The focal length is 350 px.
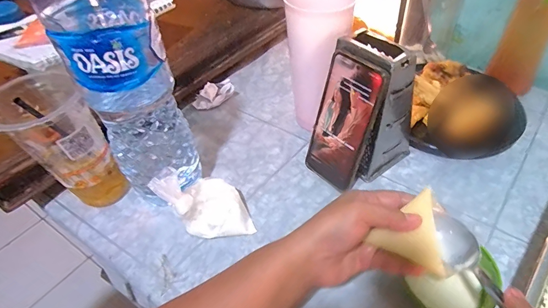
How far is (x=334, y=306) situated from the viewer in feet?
1.146

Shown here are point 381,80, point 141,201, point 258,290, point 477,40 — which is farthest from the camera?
point 477,40

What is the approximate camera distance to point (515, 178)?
43.5 cm

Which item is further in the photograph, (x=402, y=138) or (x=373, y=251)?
(x=402, y=138)

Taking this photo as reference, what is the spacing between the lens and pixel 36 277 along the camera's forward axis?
1.326 metres

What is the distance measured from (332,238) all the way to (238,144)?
0.898ft

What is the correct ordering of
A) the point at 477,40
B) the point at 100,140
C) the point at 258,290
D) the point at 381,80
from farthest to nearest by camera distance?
the point at 477,40, the point at 100,140, the point at 381,80, the point at 258,290

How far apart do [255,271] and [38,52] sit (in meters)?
0.390

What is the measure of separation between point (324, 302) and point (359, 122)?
20.0 cm

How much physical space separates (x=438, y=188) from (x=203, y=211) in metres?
0.299

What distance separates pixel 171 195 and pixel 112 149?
0.296 ft

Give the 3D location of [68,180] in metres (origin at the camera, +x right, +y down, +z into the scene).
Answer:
(-0.227, 0.030, 0.424)

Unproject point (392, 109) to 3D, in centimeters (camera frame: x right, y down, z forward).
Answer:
(14.1, -5.3, 40.4)

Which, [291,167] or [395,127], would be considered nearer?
[395,127]

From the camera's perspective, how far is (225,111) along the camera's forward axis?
1.944 feet

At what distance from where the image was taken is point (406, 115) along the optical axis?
43.1 cm

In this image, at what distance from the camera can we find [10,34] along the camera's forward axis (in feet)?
1.625

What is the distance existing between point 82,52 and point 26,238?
1.378m

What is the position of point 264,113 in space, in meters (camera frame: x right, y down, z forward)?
(-0.014, -0.065, 0.573)

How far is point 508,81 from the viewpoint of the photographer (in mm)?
547

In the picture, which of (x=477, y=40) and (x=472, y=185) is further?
(x=477, y=40)

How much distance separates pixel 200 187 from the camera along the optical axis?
0.438m

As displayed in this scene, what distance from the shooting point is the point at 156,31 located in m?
0.342
